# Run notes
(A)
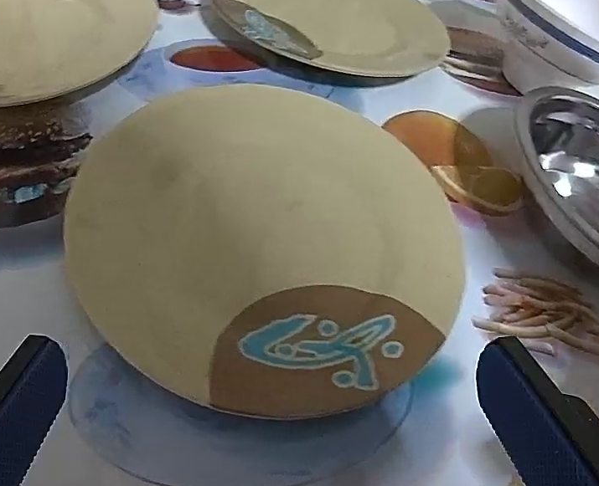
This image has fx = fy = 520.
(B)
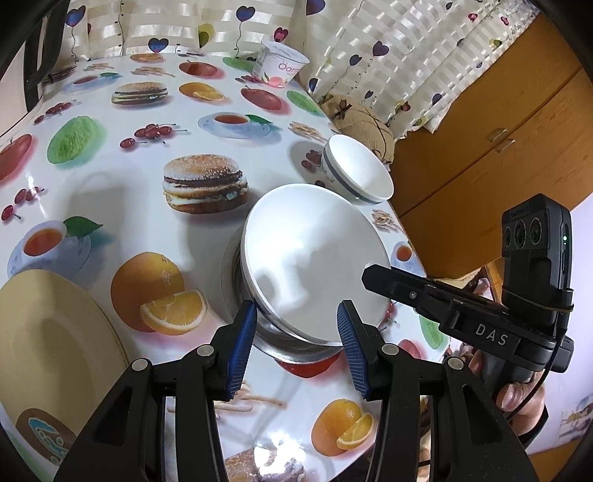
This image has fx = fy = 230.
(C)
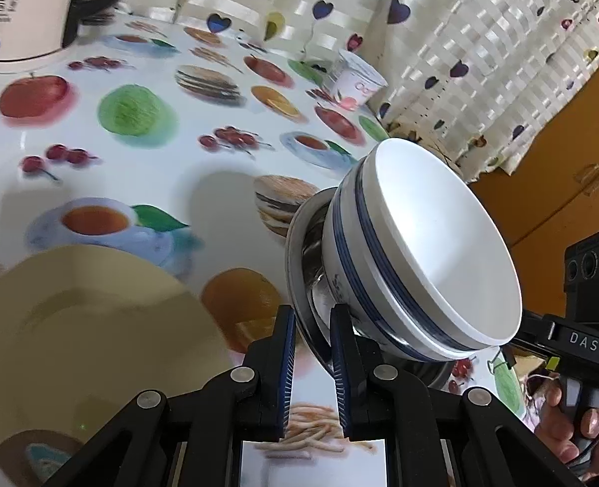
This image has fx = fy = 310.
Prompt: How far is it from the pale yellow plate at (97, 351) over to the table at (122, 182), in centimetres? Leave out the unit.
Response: 13.6

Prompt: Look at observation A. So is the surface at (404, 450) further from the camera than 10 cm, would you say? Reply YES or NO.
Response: YES

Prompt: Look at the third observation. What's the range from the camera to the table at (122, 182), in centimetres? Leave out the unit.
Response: 21.1

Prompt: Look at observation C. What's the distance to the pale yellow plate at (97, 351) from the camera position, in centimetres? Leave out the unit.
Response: 13.3

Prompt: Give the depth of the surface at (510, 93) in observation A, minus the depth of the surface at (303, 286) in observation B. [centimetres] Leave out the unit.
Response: 13.5

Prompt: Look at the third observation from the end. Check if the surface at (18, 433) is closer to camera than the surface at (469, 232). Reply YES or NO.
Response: YES

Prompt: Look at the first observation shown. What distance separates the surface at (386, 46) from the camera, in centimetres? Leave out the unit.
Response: 29.1

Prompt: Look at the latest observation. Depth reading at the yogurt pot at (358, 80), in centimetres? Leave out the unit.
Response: 49.1

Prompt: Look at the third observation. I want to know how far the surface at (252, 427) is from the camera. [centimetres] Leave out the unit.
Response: 6.6

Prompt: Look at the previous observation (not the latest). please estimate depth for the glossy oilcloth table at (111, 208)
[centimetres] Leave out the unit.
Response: 15.9

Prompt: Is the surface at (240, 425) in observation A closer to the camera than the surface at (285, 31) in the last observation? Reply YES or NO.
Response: YES

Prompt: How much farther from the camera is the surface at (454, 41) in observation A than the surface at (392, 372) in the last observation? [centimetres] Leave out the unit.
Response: 26.2

